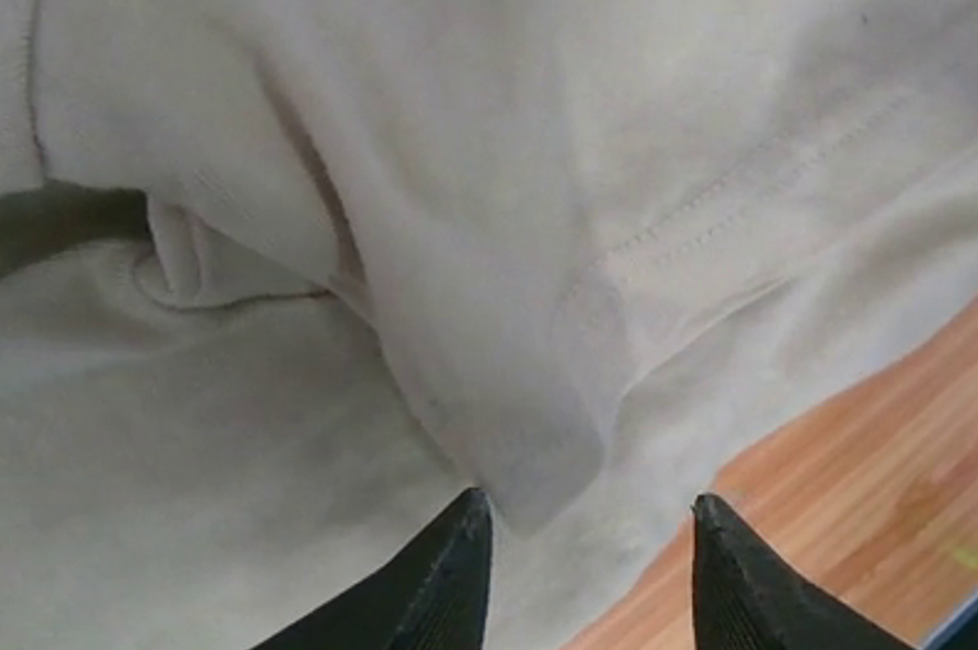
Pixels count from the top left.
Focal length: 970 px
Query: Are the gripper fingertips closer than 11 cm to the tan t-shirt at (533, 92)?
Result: Yes
